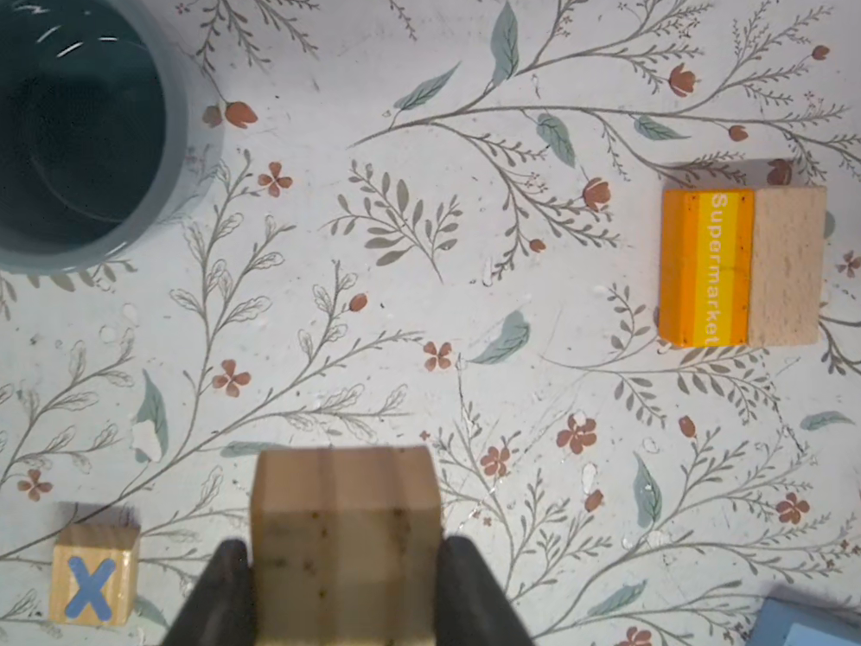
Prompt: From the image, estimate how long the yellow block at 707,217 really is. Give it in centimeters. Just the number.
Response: 5.8

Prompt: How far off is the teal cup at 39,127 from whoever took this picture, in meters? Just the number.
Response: 0.211

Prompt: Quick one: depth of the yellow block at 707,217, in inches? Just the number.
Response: 8.9

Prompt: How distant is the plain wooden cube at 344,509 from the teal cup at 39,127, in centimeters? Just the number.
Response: 18.2

